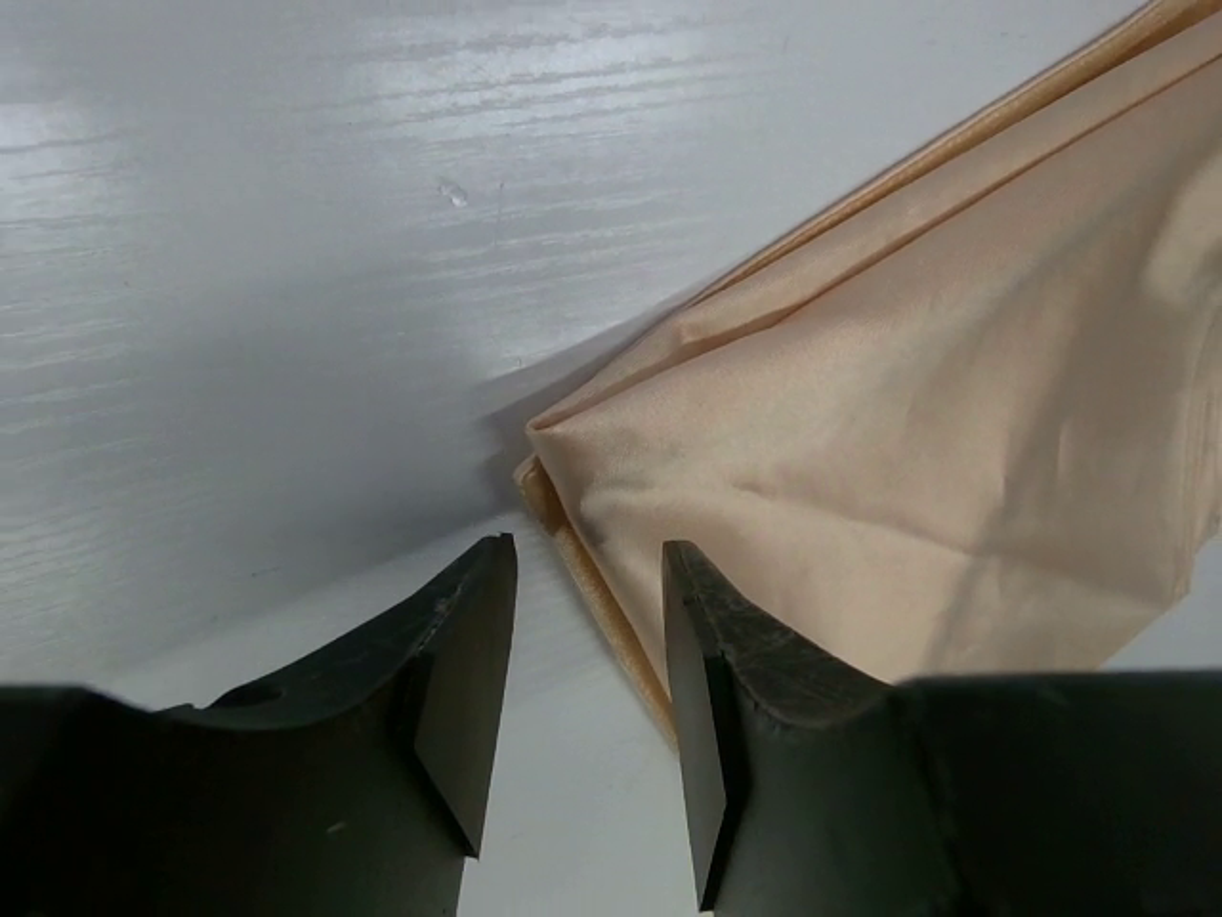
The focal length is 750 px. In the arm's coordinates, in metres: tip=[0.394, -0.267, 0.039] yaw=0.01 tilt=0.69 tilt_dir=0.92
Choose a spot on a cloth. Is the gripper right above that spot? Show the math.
Cloth: pixel (930, 425)
Where the gripper would land: (547, 512)
Offset right in the image: about 0.120 m
Offset up in the image: about 0.003 m
Image right, in the arm's axes = (cos(yaw), sin(yaw)) = (cos(0.01), sin(0.01)) = (1.000, 0.010)
Image up, in the arm's axes = (-sin(yaw), cos(yaw)) = (-0.010, 1.000)
Move = offset right * image right + offset up * image up = 0.120 * (1.000, 0.010) + 0.003 * (-0.010, 1.000) = (0.120, 0.004) m
Target = tip + move = (0.394, -0.267) + (0.120, 0.004) = (0.514, -0.263) m
Distance to move = sqrt(0.120^2 + 0.004^2) = 0.120 m
Lined up (within 0.02 m)? 0.120 >= 0.02, so no
